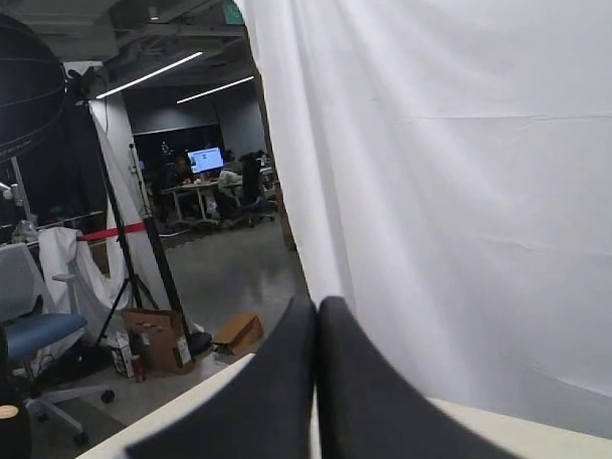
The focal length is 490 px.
Query: Do you think the surface at (48,274) or the surface at (485,199) is closer to the camera? Answer in a sentence.
Result: It's the surface at (485,199).
Query: Please give distance of the surface at (39,213) from the surface at (112,324). Tell me briefly.
Result: Around 1.772 m.
Query: How much further from the camera does the surface at (39,213) appear to be than the surface at (461,350)? Answer in a sentence.
Result: It's 2.896 m farther away.
Query: Say whether the surface at (461,396) is located less than 1.5 m from the camera that shot this. (yes/no)
Result: Yes
Query: how far is it the surface at (485,199) to the surface at (461,396)
Tell me briefly.
Result: Just about 0.445 m.
Query: Range to the surface at (112,324)? Answer in a sentence.
Result: The depth is 2.757 m.
Query: How far off is the surface at (384,73) from whoever took this picture? Tell me briefly.
Result: 1.039 m or so.
